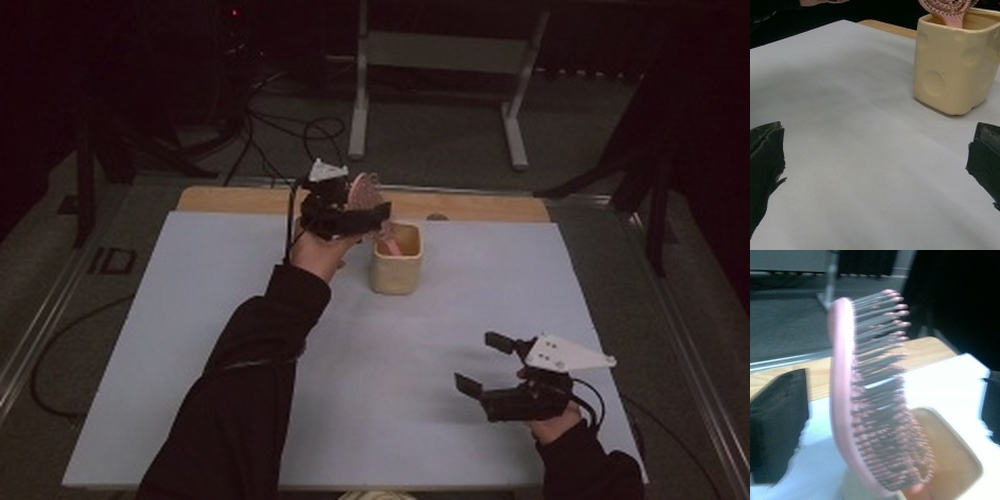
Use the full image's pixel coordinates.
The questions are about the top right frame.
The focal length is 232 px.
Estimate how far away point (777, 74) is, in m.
0.431
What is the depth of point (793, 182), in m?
0.236
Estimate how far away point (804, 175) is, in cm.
24.1
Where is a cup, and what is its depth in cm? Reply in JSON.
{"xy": [961, 59], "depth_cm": 24.0}
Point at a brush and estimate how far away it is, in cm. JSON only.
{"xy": [945, 5], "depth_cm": 26.4}
